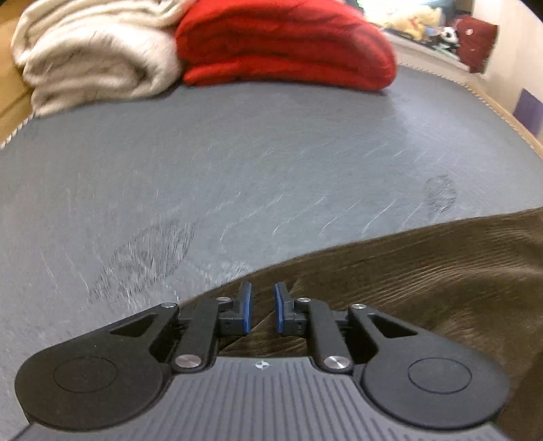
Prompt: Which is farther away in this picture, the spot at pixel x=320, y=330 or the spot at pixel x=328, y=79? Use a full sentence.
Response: Given the spot at pixel x=320, y=330 and the spot at pixel x=328, y=79, the farther one from the lens is the spot at pixel x=328, y=79.

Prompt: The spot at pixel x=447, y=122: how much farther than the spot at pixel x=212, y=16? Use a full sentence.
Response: The extra depth of the spot at pixel x=447, y=122 over the spot at pixel x=212, y=16 is 5.3 inches.

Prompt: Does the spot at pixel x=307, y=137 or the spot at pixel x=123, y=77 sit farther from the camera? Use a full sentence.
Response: Given the spot at pixel x=307, y=137 and the spot at pixel x=123, y=77, the farther one from the lens is the spot at pixel x=123, y=77.

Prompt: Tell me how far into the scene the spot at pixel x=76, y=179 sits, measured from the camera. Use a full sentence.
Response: The spot at pixel x=76, y=179 is at a depth of 13.5 inches.

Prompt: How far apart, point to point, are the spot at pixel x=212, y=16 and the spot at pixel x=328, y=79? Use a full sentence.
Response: The distance separating the spot at pixel x=212, y=16 and the spot at pixel x=328, y=79 is roughly 13.4 inches.

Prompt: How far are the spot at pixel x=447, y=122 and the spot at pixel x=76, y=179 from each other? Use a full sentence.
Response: The Euclidean distance from the spot at pixel x=447, y=122 to the spot at pixel x=76, y=179 measures 35.4 inches.

